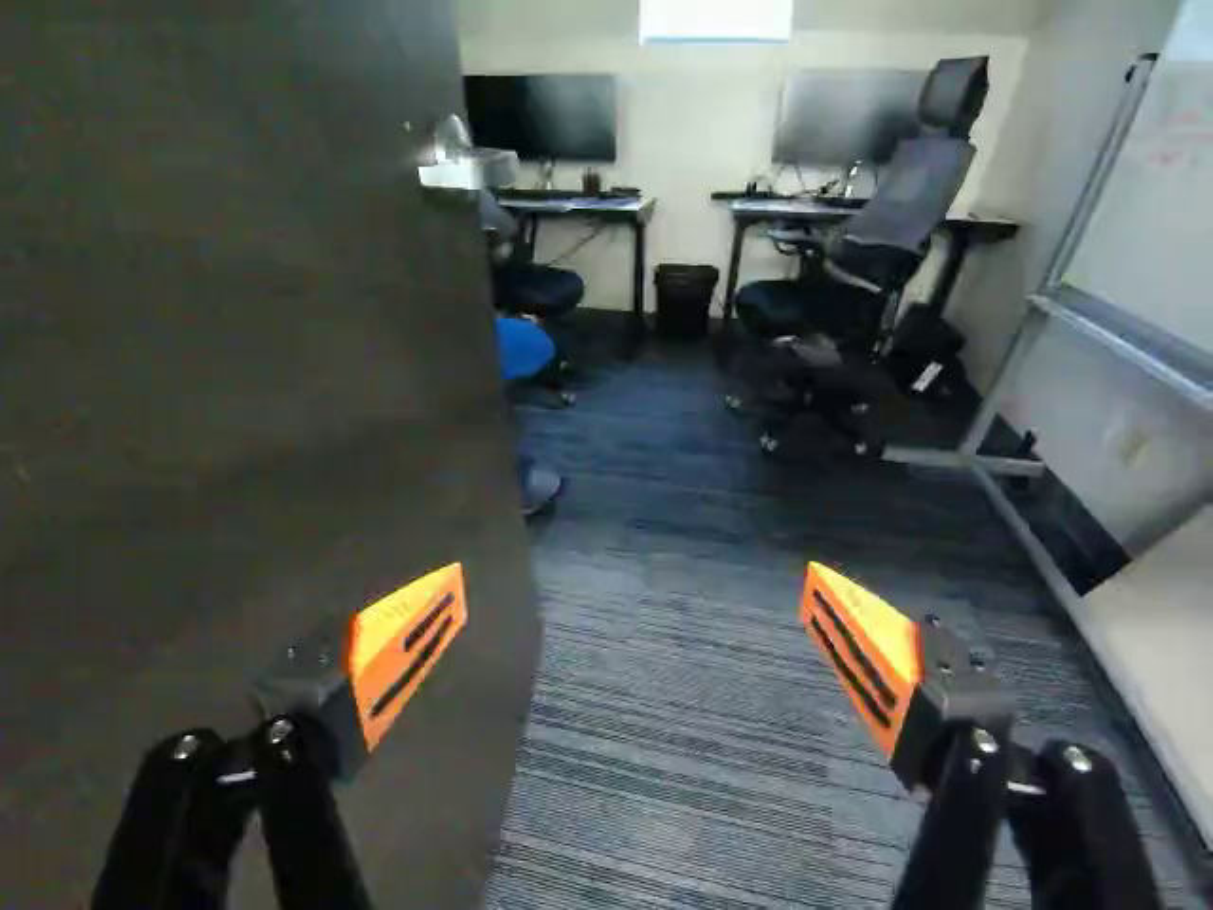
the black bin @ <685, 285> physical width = 0.3 m.
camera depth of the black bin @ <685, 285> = 2.6 m.
